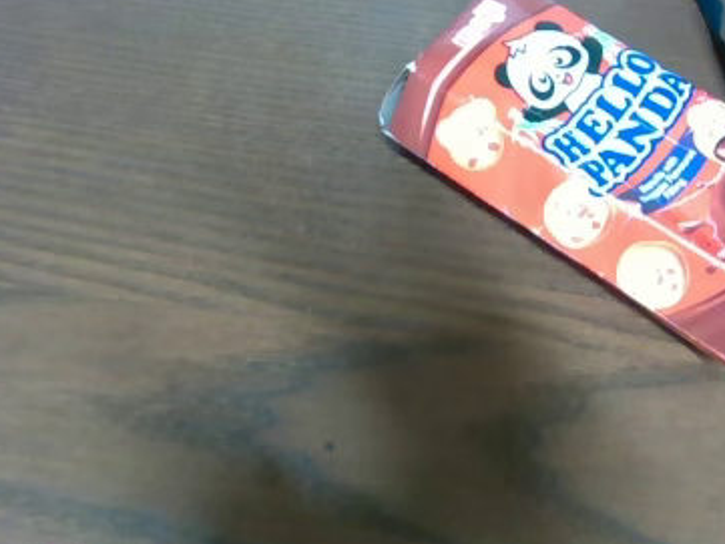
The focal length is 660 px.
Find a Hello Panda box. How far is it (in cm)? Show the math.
Position in the image: (637, 173)
Endpoints: (559, 252), (675, 73)
Span in the image = √((675 − 559)² + (252 − 73)²) = 213 px
Physical span ≈ 6.8 cm
Distance from the camera = focal length × physical span / span in the image = 660 × 6.8 / 213 = 21.1 cm
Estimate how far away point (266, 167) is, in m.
0.240
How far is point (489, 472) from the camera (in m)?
0.203
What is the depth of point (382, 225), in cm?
23.3
